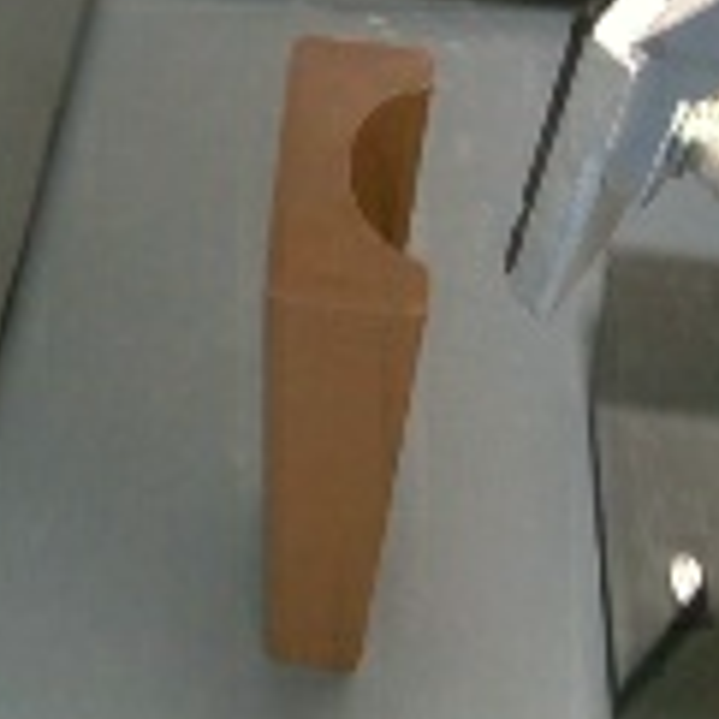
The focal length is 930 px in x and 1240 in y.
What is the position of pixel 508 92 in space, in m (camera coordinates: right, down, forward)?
(0.061, -0.083, 0.386)

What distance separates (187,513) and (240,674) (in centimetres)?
4.2

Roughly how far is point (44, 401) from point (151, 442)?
3.9 cm

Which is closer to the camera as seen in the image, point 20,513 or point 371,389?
point 371,389

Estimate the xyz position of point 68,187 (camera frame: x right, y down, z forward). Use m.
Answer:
(-0.113, -0.050, 0.349)

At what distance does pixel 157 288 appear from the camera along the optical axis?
1.100ft

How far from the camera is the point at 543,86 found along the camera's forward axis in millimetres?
388

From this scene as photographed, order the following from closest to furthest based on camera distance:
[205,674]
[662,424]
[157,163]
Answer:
[205,674], [662,424], [157,163]

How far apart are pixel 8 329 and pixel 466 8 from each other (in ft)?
0.714

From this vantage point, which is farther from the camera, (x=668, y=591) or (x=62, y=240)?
(x=62, y=240)

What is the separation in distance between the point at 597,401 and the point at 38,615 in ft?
0.618

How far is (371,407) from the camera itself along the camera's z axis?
183mm

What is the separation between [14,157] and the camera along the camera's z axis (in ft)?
1.089

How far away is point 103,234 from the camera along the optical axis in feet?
1.122

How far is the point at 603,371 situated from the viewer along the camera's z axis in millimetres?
322

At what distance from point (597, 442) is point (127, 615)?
0.157 metres

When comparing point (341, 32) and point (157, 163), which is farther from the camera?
point (341, 32)

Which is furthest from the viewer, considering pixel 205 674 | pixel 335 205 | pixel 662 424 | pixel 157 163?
pixel 157 163

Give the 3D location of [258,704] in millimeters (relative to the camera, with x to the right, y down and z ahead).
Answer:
(-30, 76, 284)

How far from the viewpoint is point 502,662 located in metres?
0.296

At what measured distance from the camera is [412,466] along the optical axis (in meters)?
0.318

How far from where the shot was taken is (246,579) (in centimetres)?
29.8

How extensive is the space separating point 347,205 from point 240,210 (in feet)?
0.623
